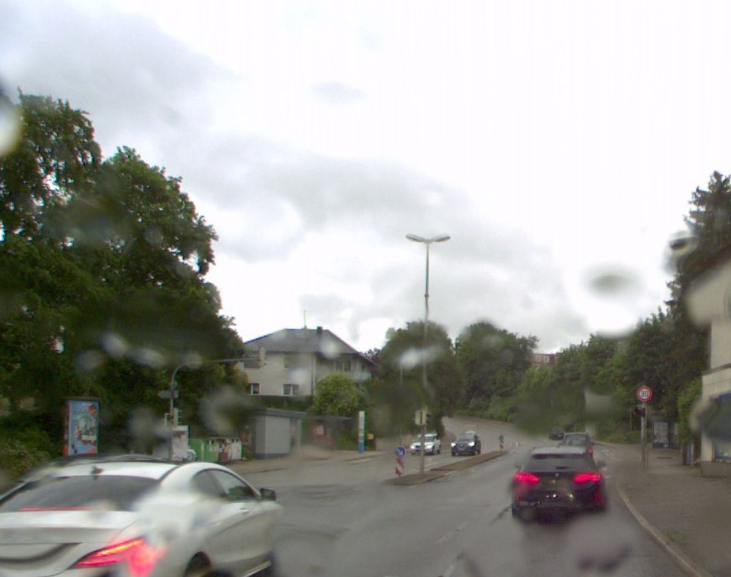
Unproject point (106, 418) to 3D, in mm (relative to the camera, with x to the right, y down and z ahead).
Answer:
(-14510, 7917, 44512)

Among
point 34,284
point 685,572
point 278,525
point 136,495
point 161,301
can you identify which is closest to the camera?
point 136,495

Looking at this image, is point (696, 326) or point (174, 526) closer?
point (174, 526)

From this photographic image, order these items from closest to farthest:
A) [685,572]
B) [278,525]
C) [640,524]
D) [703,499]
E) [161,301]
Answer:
[685,572] → [278,525] → [640,524] → [703,499] → [161,301]

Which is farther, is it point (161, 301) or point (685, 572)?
point (161, 301)

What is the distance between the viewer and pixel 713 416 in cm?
2199

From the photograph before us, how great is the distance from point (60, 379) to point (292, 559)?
26.9m

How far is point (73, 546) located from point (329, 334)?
75227 millimetres

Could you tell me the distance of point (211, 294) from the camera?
48.9 m

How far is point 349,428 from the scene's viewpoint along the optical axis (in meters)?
63.4

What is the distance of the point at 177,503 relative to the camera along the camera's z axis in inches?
215

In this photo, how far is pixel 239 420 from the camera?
4864 cm

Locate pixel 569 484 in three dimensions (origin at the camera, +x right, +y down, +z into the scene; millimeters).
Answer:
(3637, 3435, 11628)

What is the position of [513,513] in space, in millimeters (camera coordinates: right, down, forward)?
(2627, 3976, 11788)

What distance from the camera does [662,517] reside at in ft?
38.1

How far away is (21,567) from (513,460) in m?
8.61

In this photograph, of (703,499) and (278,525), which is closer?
(278,525)

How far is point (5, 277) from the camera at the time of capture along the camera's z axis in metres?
31.8

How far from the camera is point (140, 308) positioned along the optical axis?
42.0 metres

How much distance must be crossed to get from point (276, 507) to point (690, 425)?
28.7m

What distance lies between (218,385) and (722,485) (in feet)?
106

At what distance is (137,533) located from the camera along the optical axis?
17.4ft

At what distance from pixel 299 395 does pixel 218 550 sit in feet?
202
